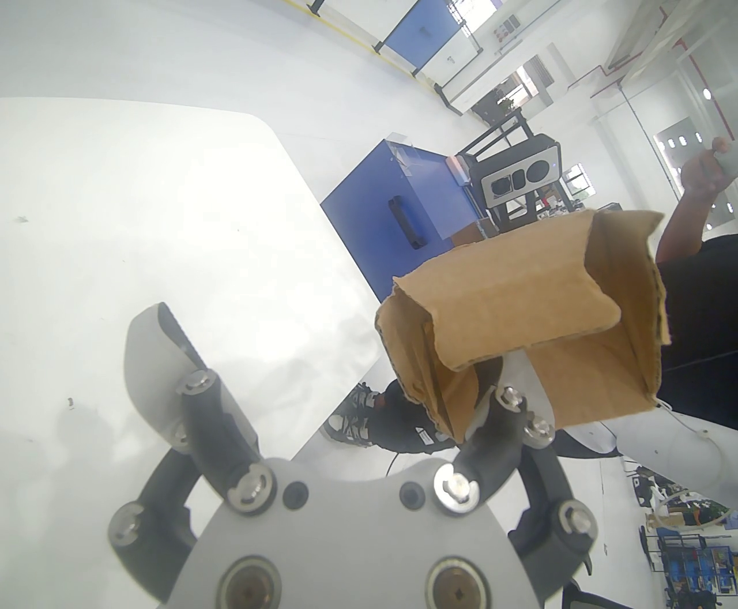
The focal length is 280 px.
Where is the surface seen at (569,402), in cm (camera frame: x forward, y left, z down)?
(10.5, -8.4, 3.9)

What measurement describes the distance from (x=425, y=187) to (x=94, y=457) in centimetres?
80.7

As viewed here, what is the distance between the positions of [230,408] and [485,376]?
0.295 feet

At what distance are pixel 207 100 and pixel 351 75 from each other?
2.139 meters

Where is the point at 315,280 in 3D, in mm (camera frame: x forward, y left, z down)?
(539, 83, -47)

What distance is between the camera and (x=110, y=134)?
1.208 feet

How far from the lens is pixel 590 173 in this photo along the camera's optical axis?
5.241 meters

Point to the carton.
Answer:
[519,301]

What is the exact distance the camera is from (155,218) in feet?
1.231

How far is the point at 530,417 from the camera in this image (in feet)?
0.272

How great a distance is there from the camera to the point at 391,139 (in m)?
0.679

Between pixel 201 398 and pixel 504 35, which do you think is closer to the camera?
pixel 201 398

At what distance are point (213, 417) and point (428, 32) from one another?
18.692ft

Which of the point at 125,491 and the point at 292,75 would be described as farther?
the point at 292,75

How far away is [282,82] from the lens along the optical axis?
1978 mm

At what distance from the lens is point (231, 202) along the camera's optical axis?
1.553 ft

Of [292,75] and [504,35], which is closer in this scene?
[292,75]

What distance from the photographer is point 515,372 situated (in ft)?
0.319
